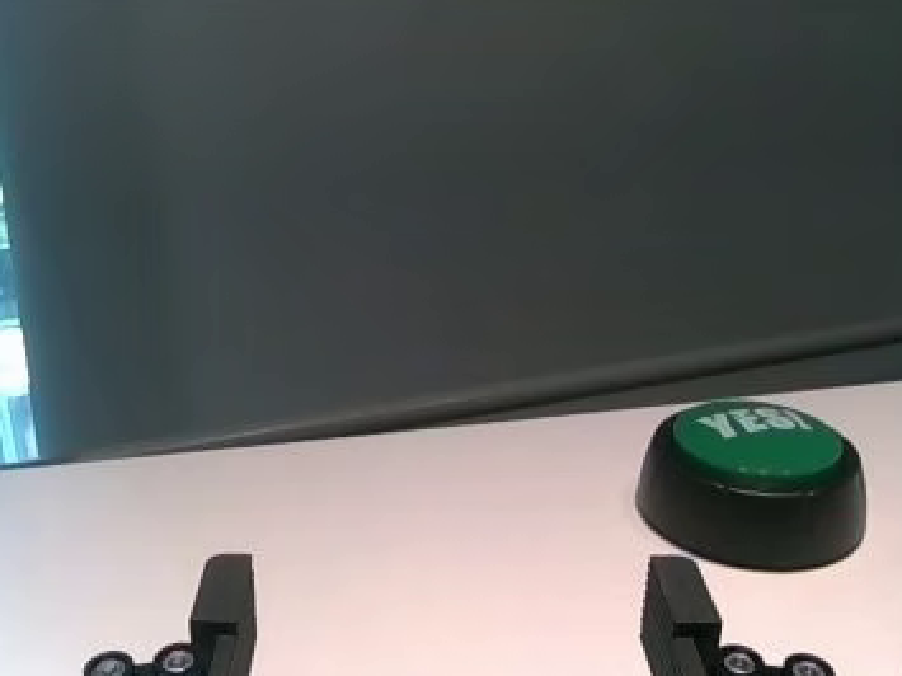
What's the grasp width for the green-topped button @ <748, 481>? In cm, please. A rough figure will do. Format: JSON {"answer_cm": 8}
